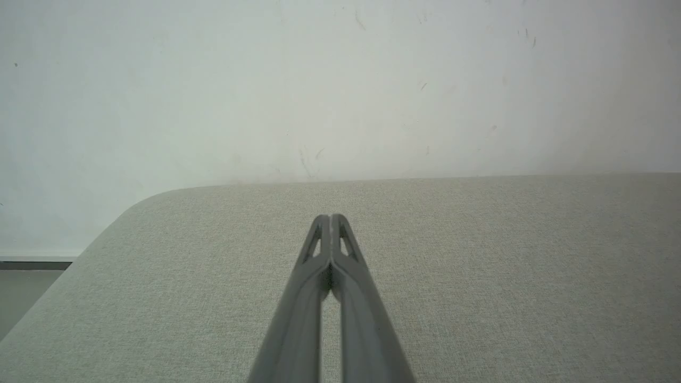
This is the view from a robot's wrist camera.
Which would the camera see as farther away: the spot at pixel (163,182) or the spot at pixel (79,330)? The spot at pixel (163,182).
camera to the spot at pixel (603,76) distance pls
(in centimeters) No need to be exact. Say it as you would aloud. Forty-five centimetres.
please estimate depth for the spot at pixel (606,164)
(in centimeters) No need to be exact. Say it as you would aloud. Fifty-five centimetres.
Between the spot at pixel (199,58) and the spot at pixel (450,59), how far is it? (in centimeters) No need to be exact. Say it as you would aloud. Forty-four centimetres.
